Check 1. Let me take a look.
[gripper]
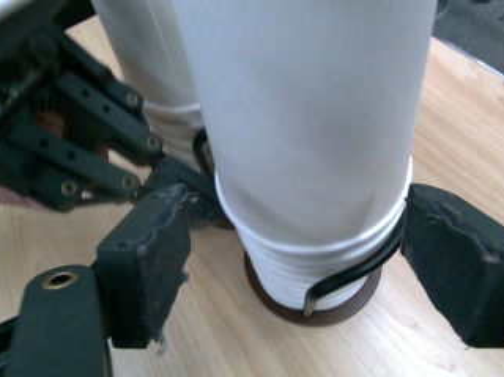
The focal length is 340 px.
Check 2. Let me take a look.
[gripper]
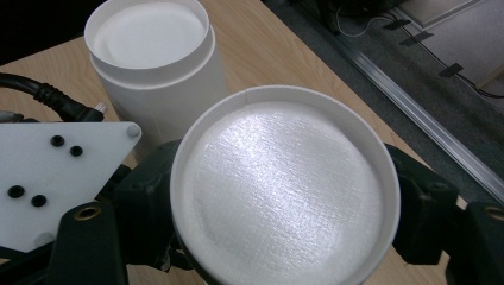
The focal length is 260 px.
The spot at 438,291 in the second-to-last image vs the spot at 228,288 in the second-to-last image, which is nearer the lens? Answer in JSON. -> {"value": "spot at 438,291 in the second-to-last image"}
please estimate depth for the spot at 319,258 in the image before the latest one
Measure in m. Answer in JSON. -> {"value_m": 0.141}
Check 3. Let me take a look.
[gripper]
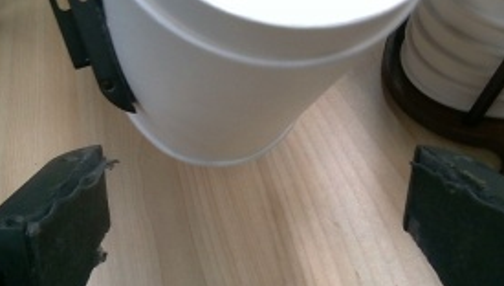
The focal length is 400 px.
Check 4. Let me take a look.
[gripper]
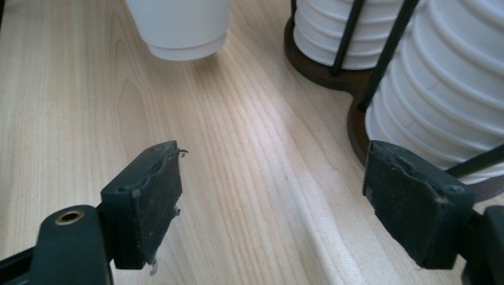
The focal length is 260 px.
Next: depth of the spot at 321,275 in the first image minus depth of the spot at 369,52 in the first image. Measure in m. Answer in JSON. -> {"value_m": 0.079}
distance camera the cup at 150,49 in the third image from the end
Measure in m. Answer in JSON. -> {"value_m": 0.124}
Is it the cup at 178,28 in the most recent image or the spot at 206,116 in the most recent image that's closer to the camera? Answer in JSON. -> {"value": "cup at 178,28 in the most recent image"}
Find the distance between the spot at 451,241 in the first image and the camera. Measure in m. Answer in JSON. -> {"value_m": 0.077}
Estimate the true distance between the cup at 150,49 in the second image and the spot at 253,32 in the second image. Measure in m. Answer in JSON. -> {"value_m": 0.392}
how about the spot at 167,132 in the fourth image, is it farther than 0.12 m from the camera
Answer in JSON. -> {"value": true}
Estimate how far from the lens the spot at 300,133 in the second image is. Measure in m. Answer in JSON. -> {"value_m": 0.085}
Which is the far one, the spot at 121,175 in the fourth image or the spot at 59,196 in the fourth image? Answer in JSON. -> {"value": "spot at 59,196 in the fourth image"}
